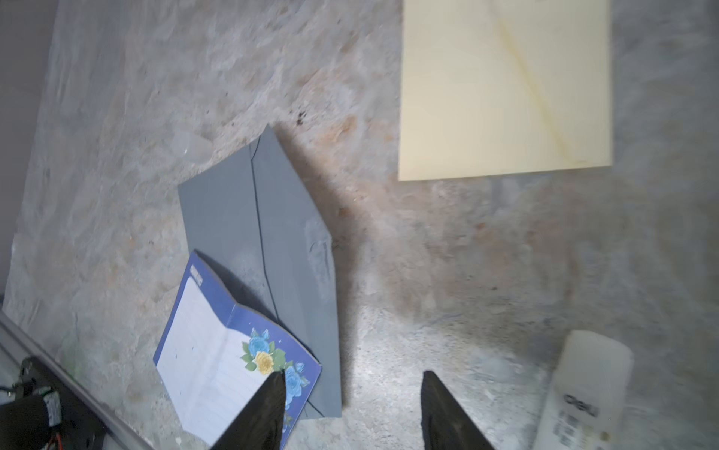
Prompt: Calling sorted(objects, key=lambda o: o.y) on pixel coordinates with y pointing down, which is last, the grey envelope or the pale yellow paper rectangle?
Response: The grey envelope.

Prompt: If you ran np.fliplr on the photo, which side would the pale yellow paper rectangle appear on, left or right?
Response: Left.

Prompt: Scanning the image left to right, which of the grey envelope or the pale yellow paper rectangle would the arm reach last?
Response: The pale yellow paper rectangle.

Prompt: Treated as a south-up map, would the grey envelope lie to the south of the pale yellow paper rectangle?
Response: No.

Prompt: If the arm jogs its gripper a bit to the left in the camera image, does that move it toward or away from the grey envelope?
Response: Toward.

